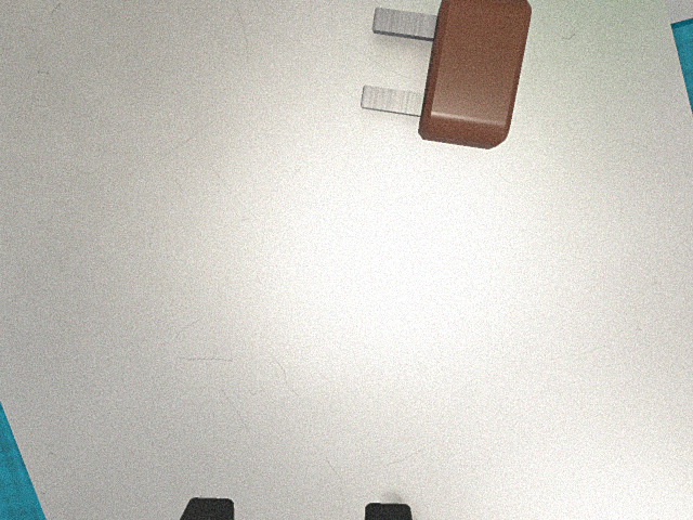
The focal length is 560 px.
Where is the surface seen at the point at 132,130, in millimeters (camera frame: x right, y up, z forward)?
(-71, 43, 186)

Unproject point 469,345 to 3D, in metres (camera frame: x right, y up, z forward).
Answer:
(0.041, -0.028, 0.188)

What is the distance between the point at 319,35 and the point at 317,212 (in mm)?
56

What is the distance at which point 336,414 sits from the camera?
194 millimetres

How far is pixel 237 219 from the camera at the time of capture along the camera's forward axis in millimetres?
187

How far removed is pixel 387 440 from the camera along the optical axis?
0.635ft

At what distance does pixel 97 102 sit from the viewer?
0.186 metres

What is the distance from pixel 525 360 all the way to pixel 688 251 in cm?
6.2

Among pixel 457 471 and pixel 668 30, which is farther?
pixel 457 471

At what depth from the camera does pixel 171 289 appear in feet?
0.630

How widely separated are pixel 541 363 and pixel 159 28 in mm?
166

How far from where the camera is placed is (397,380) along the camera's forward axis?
0.626 feet

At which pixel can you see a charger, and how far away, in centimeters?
(460, 69), 15.2 centimeters

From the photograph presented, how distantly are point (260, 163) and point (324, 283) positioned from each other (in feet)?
0.148

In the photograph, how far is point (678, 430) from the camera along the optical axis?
0.187 meters

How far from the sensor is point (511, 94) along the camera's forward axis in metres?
0.152

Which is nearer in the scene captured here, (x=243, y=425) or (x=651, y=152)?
(x=651, y=152)
